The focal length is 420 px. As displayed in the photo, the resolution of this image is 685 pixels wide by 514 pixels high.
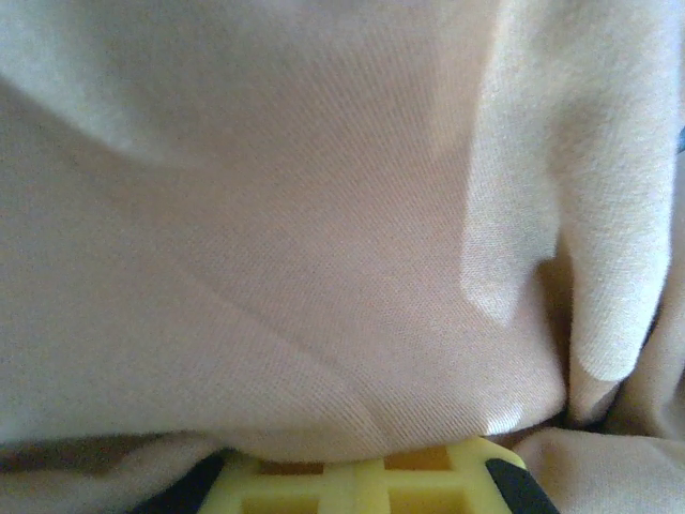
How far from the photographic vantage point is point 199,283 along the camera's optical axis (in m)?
0.058

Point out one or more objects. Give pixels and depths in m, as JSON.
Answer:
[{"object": "t-shirt", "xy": [321, 214], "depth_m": 0.060}]

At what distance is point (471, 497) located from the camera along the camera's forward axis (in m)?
0.056

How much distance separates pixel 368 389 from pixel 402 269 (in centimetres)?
1.8

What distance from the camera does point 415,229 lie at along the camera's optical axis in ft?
0.204

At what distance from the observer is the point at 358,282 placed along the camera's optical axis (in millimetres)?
63

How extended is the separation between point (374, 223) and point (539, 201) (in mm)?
26

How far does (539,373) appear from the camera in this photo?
0.075 m

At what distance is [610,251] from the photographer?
0.197 feet

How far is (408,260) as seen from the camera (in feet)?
0.207

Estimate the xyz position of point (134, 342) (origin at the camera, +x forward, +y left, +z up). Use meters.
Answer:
(0.054, 0.028, -0.011)

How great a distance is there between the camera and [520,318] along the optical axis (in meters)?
0.071

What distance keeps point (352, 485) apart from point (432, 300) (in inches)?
1.12

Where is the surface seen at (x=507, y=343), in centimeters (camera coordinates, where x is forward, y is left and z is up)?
(7.0, -2.7, -1.4)

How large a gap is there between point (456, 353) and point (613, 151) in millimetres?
36
